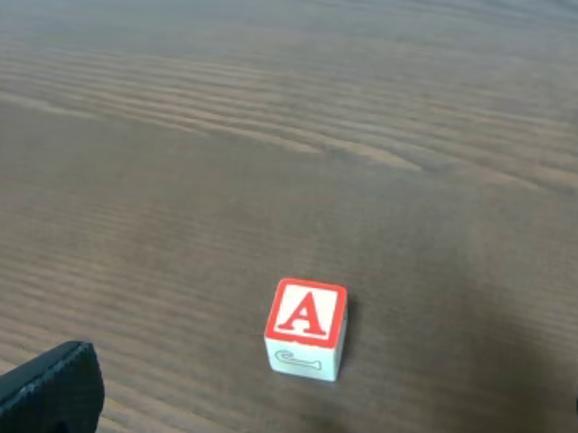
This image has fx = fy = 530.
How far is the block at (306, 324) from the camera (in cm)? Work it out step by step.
Physical size ≈ 4.1 cm
Edges: (298, 376), (313, 282)
Apparent size = √((313 - 298)² + (376 - 282)²) = 95 px
Depth = focal length × physical size / apparent size = 530 × 4.1 / 95 = 22.9 cm
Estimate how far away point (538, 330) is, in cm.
24.6
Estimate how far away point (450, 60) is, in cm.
40.1
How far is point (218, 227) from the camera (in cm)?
29.0
